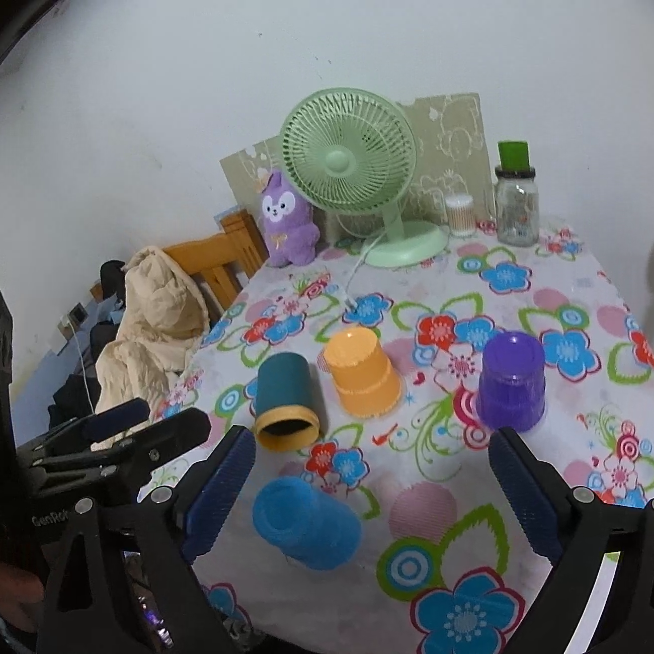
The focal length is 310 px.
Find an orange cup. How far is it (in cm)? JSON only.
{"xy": [364, 375], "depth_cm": 28.2}
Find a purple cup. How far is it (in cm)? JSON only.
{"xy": [512, 383], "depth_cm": 22.0}
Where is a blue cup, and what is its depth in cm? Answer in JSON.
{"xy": [306, 523], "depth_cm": 17.3}
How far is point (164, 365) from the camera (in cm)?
64.6
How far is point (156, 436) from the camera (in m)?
0.107
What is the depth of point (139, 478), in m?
0.085
